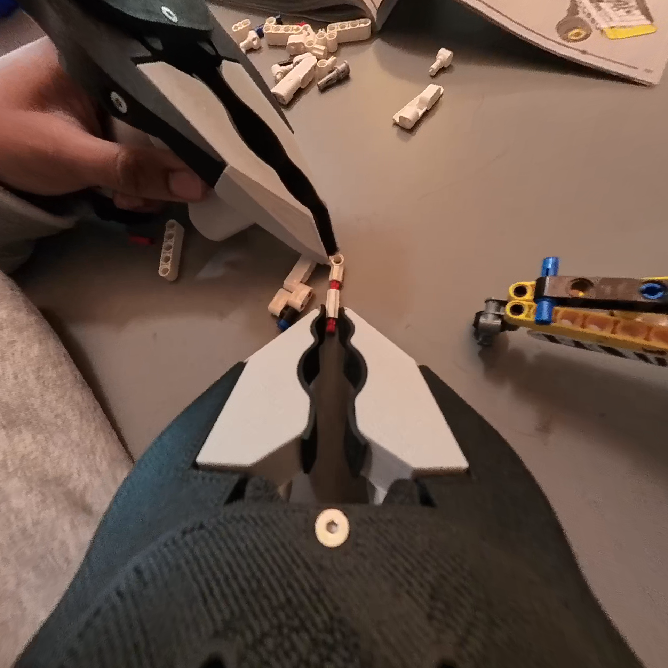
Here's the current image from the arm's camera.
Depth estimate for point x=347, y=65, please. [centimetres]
I'd estimate 19.1 centimetres.
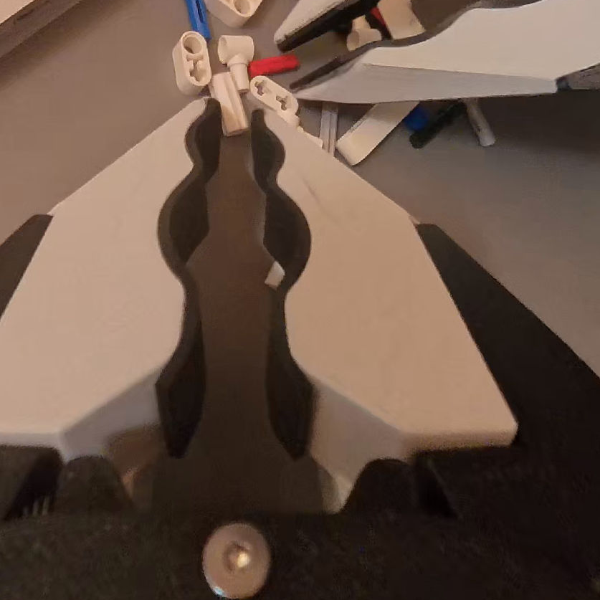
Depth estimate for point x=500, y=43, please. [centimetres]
I'd estimate 12.7 centimetres.
